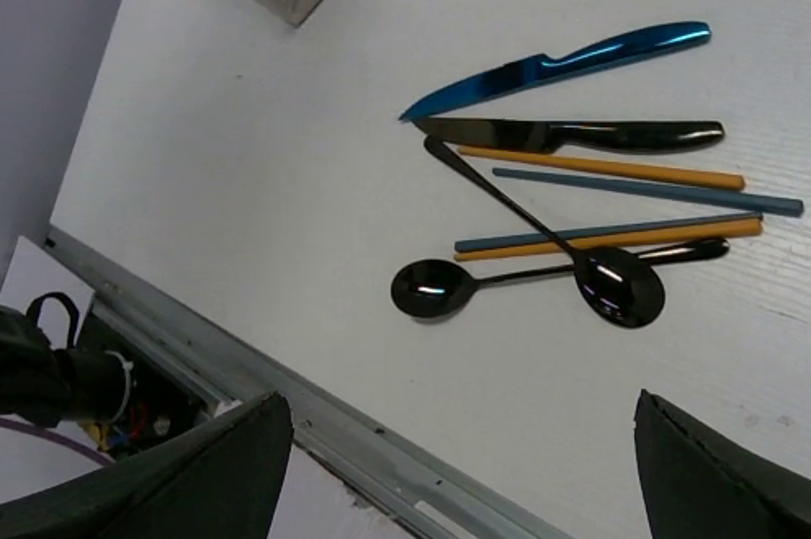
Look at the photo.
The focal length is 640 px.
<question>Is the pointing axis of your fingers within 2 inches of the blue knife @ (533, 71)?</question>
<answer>No.</answer>
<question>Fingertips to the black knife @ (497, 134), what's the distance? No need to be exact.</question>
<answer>12 inches.</answer>
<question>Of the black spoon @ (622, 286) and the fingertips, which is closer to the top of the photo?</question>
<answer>The black spoon @ (622, 286).</answer>
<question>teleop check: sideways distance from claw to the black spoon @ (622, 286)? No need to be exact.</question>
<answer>3 inches right.</answer>
